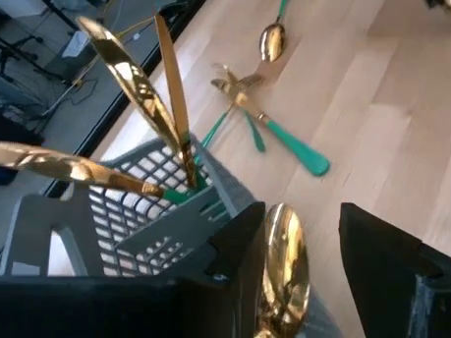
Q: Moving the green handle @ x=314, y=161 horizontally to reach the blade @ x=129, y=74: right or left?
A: left
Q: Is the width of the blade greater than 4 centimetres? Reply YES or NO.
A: NO
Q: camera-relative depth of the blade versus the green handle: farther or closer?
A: closer
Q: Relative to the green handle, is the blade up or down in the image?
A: up
